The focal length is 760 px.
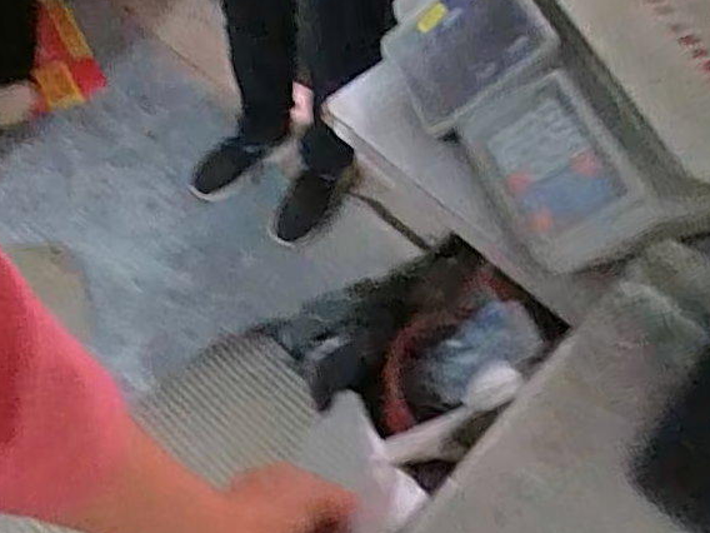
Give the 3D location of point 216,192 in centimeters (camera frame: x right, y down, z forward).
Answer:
(-28.1, -15.0, 151.0)

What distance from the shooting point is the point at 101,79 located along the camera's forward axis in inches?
66.46

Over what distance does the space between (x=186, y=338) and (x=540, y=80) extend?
3.014 ft

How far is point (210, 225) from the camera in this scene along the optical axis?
58.85 inches

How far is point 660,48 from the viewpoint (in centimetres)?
63.1

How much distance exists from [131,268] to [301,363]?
0.405 metres

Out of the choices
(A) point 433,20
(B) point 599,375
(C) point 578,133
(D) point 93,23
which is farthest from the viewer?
(D) point 93,23

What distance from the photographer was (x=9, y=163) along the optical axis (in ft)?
4.887

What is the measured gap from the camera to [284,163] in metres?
1.512

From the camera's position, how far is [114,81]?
1655 millimetres

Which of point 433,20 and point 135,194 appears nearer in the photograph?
point 433,20

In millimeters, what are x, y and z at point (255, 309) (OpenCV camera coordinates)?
(-187, 80, 1409)

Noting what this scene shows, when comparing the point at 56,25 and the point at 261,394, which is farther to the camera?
the point at 56,25

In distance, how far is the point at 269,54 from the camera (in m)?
1.530

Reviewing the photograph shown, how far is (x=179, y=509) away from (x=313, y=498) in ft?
0.326

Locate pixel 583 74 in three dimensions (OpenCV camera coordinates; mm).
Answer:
(176, -151, 613)

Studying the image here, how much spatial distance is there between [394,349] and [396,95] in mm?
579

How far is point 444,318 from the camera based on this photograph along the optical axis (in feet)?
3.949

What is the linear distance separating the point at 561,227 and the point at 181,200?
41.09 inches

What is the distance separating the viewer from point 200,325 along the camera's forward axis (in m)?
1.399

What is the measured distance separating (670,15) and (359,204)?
0.878 metres

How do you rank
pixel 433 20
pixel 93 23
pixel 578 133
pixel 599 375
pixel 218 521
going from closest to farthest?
pixel 218 521, pixel 599 375, pixel 578 133, pixel 433 20, pixel 93 23

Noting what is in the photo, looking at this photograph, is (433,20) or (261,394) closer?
(433,20)
